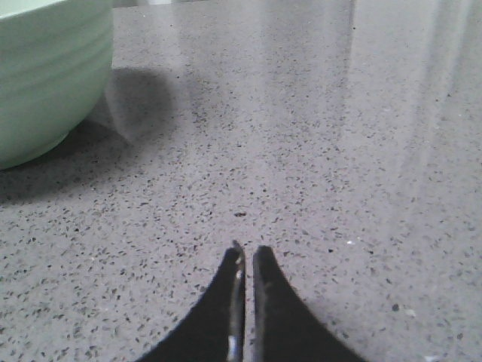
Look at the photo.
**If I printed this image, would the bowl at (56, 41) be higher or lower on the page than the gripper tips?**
In the image, the bowl at (56, 41) appears higher than the gripper tips.

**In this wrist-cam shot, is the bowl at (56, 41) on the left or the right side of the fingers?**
Pretty sure it's left.

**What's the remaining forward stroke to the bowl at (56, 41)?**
The bowl at (56, 41): 10.2 cm.

